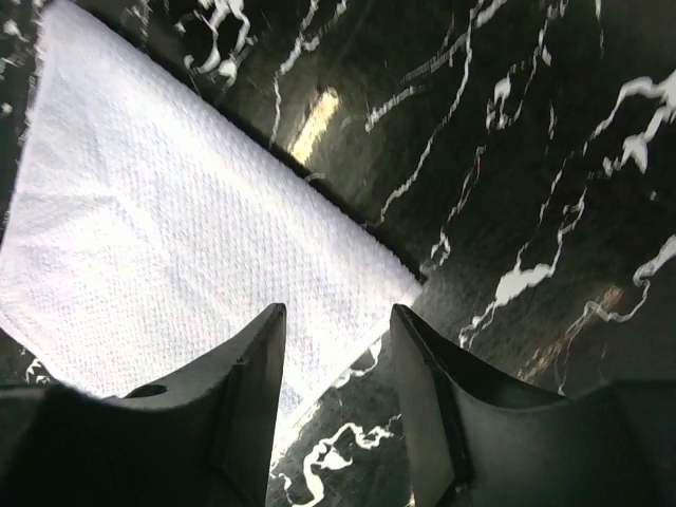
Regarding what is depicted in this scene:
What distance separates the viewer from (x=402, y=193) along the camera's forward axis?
195 mm

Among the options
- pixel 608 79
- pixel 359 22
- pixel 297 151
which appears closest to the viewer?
pixel 608 79

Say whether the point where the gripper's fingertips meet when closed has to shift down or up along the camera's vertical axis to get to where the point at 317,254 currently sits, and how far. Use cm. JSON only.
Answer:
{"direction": "up", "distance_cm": 2.1}

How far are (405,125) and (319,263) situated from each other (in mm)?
79

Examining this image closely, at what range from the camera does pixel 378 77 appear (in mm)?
184

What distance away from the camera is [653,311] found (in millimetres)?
175

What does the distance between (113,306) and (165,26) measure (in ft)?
0.570

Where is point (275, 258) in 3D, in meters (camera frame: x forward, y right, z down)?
(0.220, -0.036, 0.000)

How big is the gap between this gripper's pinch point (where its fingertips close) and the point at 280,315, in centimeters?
2.2

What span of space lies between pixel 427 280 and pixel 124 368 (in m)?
0.224

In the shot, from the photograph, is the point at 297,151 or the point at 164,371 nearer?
the point at 297,151

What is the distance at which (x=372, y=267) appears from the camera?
0.210 meters

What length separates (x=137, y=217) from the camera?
0.242 metres

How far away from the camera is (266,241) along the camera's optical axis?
0.218 metres

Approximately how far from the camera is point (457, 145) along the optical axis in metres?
0.182

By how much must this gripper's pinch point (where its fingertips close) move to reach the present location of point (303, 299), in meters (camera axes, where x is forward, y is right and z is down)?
(0.072, -0.019, 0.003)

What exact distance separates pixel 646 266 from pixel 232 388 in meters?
0.175

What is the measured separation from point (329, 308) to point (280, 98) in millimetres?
109

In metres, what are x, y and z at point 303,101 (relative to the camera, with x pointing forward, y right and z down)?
(0.199, -0.019, -0.075)

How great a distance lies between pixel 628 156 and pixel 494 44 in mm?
70

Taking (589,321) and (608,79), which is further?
(589,321)

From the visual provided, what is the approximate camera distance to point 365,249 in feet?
0.684

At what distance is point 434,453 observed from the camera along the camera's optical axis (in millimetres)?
84

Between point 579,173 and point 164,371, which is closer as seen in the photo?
point 579,173

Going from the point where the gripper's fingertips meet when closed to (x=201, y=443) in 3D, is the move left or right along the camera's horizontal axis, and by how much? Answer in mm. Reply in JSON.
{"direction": "left", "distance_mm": 19}

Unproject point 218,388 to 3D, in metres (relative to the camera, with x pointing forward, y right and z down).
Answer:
(0.075, -0.023, 0.024)

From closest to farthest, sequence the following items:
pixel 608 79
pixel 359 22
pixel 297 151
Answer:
1. pixel 608 79
2. pixel 359 22
3. pixel 297 151
